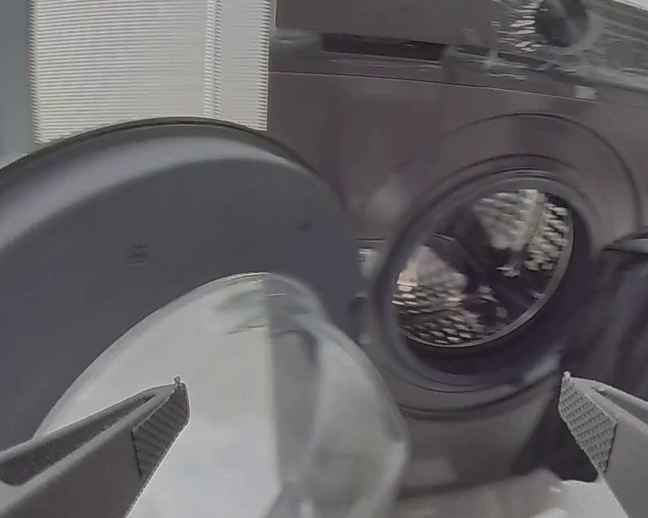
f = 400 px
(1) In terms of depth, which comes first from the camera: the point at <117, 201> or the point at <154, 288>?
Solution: the point at <117, 201>
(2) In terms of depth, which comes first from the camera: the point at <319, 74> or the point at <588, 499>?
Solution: the point at <319, 74>
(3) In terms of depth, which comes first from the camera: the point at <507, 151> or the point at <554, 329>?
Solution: the point at <507, 151>
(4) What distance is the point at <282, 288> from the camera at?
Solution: 27.0 centimetres
